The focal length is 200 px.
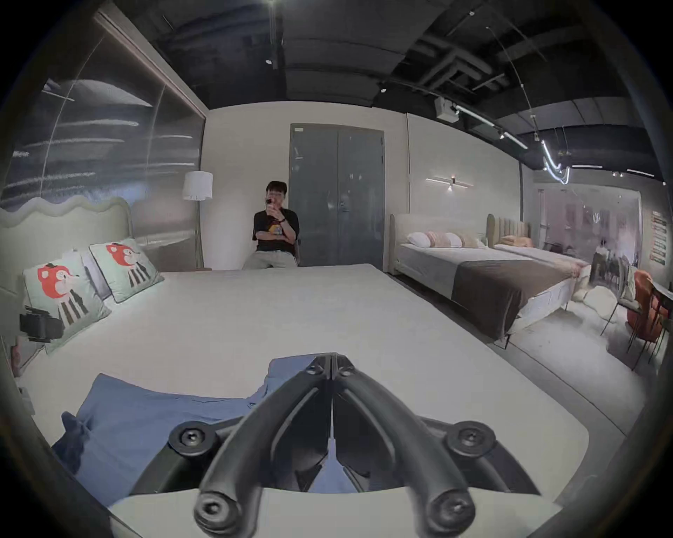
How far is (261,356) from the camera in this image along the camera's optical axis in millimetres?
430

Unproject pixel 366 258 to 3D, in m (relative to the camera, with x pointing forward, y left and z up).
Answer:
(3.094, -0.468, 0.186)

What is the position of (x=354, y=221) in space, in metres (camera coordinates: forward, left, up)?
(2.916, -0.263, 0.722)

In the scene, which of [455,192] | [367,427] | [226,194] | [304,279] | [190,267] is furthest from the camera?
[455,192]

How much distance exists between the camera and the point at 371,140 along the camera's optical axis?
2636 mm

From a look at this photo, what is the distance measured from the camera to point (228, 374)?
0.354 m

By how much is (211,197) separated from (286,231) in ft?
3.719

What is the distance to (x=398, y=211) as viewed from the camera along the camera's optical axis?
2.988 m

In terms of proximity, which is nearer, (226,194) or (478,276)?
(478,276)

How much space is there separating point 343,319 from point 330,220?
2.393 m

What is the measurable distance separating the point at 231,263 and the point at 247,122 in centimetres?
216.0

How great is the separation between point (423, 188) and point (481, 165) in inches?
67.51

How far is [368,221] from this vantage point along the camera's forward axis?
2956 mm

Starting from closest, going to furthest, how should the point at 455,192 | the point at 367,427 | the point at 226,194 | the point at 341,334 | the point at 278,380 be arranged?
the point at 367,427
the point at 278,380
the point at 341,334
the point at 226,194
the point at 455,192

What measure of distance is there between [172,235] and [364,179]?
2699mm

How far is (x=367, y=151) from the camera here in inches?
105.32

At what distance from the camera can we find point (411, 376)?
36.6 centimetres

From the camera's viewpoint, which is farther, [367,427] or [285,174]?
[285,174]

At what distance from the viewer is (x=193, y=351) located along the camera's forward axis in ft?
1.341

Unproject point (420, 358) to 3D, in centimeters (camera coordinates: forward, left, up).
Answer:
(42.3, -20.0, -21.1)

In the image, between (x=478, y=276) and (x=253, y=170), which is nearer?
(x=478, y=276)

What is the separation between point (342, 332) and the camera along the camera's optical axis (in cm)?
54.8

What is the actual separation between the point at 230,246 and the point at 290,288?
2.197m
